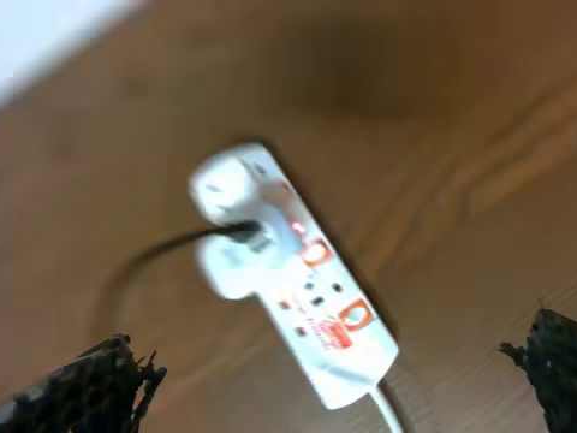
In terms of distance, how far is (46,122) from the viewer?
0.394 metres

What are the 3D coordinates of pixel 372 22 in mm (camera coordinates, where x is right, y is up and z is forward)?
(71, 164, 322)

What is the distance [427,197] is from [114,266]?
272 millimetres

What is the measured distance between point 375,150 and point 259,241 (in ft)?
0.401

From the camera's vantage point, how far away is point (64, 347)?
0.356 metres

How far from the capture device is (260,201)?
11.62 inches

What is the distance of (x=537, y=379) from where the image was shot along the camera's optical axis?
7.6cm

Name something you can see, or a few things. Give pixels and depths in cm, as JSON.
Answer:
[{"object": "socket", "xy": [296, 295], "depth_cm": 28.6}]

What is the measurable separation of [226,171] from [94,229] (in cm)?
14.6

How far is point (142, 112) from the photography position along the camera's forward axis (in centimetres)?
36.8

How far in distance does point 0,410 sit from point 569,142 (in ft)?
1.105

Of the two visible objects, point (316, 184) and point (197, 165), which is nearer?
point (316, 184)

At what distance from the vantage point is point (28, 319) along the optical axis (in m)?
0.369

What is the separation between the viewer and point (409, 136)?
304mm

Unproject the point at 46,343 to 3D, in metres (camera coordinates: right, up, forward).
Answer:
(-0.214, -0.112, 0.361)

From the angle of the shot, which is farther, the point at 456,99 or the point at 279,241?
the point at 456,99

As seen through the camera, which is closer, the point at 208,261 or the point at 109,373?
the point at 109,373

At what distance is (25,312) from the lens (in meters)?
0.371
